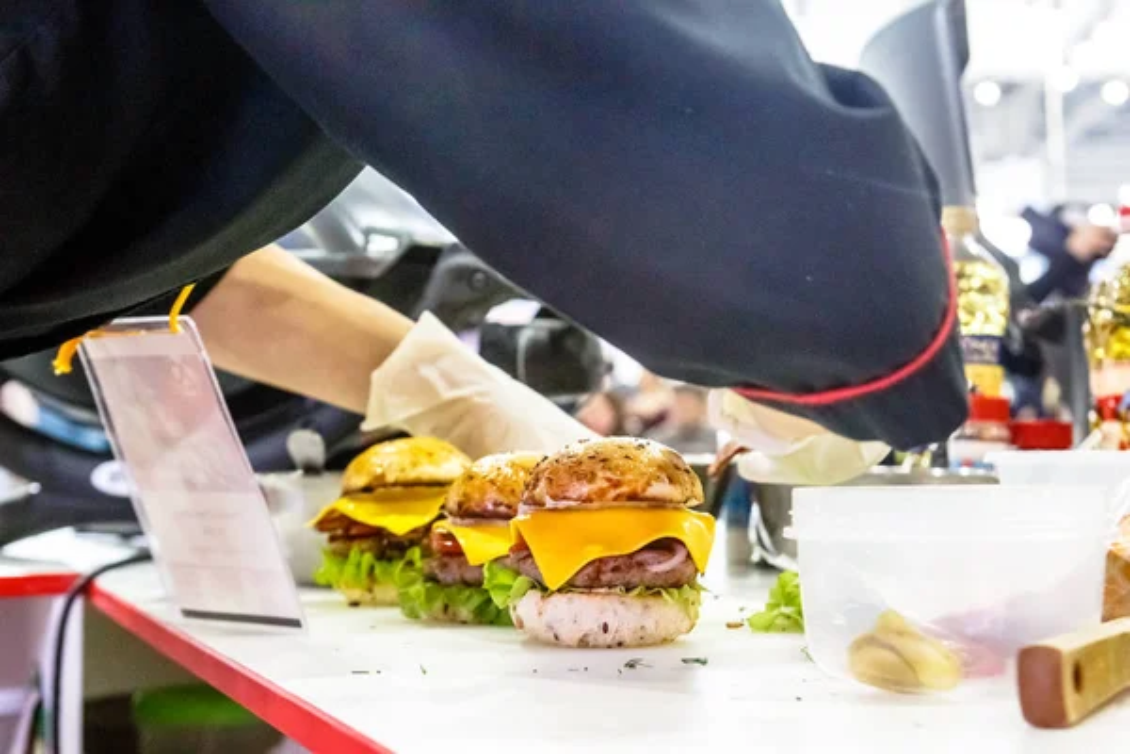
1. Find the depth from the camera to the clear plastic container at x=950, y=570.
0.824 m or so.
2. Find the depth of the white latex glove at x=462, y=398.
1.431 m or so.
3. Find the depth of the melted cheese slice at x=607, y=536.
1.022 m or so.
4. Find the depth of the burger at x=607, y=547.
1.017 m or so.
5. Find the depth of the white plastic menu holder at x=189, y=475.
1.147 m or so.
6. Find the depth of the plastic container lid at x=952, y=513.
0.825 m or so.
